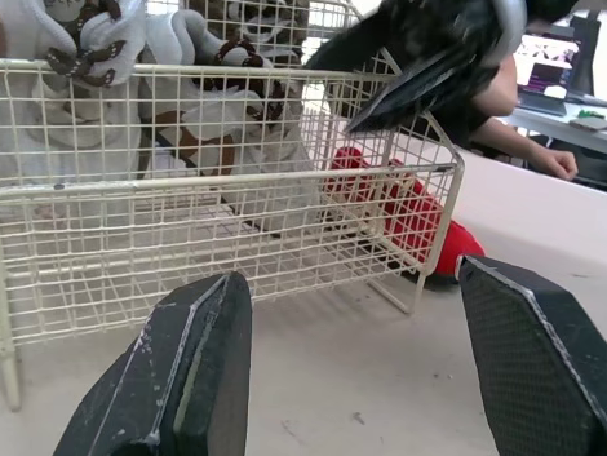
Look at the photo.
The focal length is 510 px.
### Estimate the distance from the camera to the spot at pixel (230,119). Measure in inches.
12.5 in

### Distance of the spot at pixel (215,75) from the lens, in inches?
10.3 in

### In this picture, how far from the camera is the spot at pixel (287,344), in inches?
11.7 in

### How far away does the spot at pixel (432,171) sit from the point where this was shot, in inches?
11.6 in

### How far away does the spot at pixel (323,278) sit from the point where this was shot, in inches?
14.4 in

### Say the depth of the spot at pixel (484,284). Measure in inches.
3.4 in

### Has the spot at pixel (390,54) got more than 19 in of space between it and the camera?
nope

